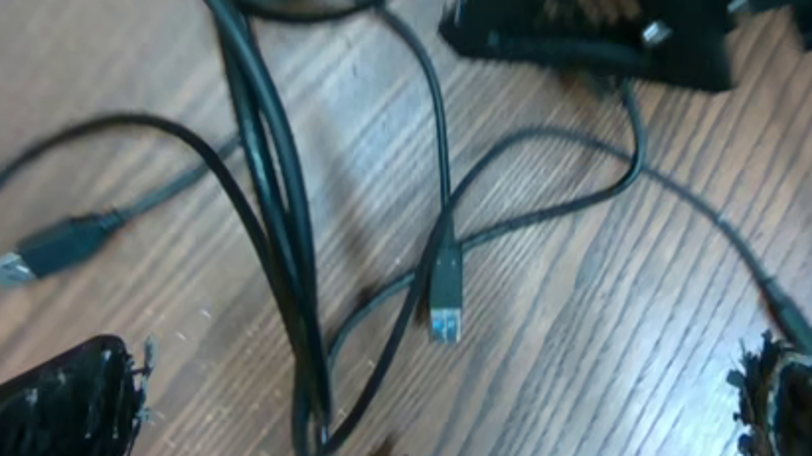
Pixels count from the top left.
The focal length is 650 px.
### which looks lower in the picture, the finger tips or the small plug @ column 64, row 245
The finger tips are lower in the picture.

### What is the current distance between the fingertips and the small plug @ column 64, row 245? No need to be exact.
The distance from the fingertips to the small plug @ column 64, row 245 is 202 millimetres.

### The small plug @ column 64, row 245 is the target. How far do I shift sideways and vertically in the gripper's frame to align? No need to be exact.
The alignment correction needed for the small plug @ column 64, row 245 in the tool frame is 144 millimetres to the left and 66 millimetres down.

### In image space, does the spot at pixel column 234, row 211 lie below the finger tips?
No.

